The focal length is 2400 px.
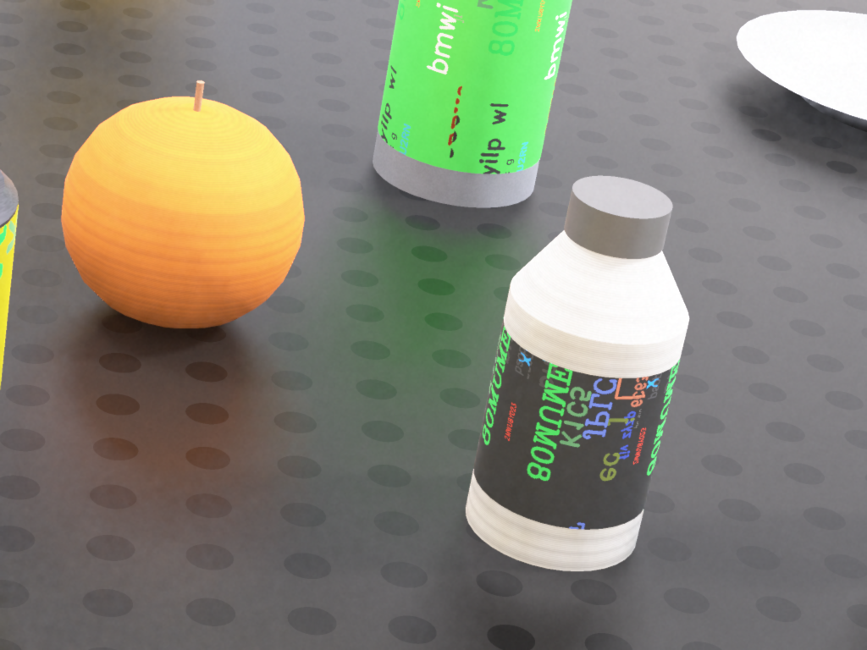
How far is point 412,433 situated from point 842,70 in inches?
18.96

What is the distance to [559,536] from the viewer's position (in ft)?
2.378

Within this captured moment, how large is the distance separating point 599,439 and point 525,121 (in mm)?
278

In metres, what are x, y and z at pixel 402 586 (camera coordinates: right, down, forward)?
(-0.009, 0.077, 0.707)

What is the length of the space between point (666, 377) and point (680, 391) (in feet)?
0.463

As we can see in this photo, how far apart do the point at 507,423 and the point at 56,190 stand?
271mm

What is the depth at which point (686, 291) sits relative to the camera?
0.932 metres

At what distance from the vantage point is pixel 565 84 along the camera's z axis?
1121mm

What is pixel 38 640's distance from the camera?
65.2cm

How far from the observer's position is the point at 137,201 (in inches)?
30.95

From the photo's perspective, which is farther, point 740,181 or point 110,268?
point 740,181

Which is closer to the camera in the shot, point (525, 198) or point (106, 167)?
point (106, 167)

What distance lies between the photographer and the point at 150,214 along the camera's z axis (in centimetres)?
78.5

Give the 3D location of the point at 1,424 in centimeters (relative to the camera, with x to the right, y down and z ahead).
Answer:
(-13.5, 3.1, 75.3)

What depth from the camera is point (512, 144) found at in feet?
3.163

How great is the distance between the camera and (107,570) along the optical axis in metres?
0.688

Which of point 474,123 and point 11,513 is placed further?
point 474,123
